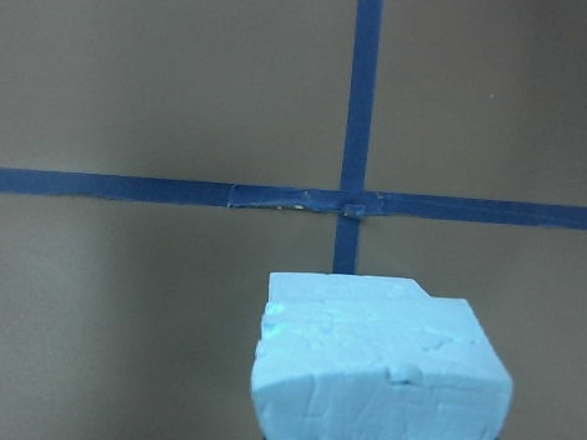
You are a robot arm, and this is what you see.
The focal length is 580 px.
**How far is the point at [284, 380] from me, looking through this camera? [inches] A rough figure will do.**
about 5 inches

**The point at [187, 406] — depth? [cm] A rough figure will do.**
about 25 centimetres

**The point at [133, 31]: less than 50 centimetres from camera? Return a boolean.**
true

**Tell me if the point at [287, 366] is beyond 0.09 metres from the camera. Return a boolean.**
true

